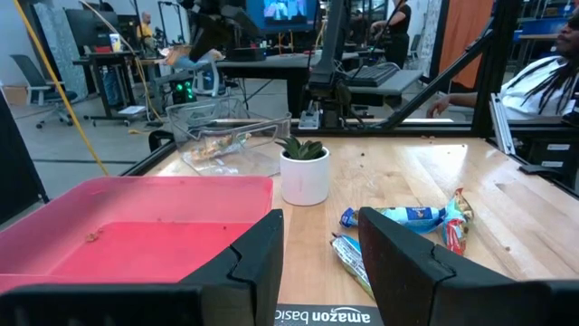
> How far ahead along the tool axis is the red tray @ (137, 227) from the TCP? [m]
0.253 m
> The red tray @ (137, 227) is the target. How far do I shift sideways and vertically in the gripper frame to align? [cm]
left 22.6 cm, down 16.2 cm
